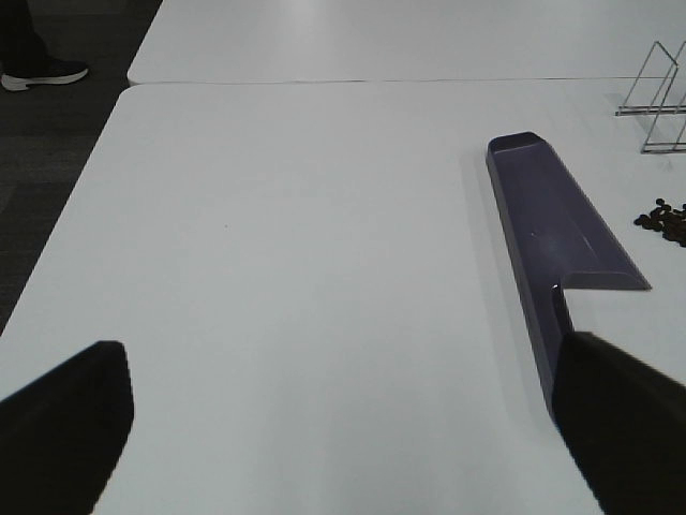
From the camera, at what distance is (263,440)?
357mm

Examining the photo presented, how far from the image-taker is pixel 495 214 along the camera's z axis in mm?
503

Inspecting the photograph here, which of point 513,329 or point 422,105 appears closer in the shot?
point 513,329

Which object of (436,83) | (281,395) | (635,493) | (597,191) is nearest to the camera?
(635,493)

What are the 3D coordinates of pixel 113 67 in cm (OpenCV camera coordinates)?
(-86.9, -63.7, 203.4)

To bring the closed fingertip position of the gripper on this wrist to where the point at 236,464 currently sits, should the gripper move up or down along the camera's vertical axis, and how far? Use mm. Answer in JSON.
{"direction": "down", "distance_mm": 118}

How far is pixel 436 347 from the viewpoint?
0.41m

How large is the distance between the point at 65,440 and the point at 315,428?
288 mm

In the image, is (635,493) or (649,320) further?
(649,320)

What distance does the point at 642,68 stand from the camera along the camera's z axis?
665mm

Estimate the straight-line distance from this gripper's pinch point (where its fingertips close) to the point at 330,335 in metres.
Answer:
0.29

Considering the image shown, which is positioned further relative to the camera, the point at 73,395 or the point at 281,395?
the point at 281,395

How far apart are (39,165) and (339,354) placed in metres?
1.58

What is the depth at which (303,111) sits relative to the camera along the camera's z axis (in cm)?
61.3

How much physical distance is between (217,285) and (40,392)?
1.164 feet

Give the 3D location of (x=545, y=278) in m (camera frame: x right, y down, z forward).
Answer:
(0.172, 0.037, 0.449)

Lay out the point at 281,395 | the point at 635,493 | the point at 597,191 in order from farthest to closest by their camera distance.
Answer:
the point at 597,191 → the point at 281,395 → the point at 635,493

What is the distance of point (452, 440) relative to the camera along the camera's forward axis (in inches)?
14.11

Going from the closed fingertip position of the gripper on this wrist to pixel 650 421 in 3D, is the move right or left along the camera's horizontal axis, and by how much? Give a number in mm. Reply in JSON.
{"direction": "right", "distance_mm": 52}

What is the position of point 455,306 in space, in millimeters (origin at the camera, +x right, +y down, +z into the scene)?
(93, 59, 431)

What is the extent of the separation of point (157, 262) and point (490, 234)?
298 millimetres

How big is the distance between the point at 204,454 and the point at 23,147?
1.69 metres

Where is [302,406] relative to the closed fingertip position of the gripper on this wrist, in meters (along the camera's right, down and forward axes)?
(-0.027, 0.089, 0.253)

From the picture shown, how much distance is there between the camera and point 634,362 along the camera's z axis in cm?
10.2

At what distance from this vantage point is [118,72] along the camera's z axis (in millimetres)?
2010

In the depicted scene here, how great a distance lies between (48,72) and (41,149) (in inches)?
19.10

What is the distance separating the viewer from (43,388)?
3.67 inches
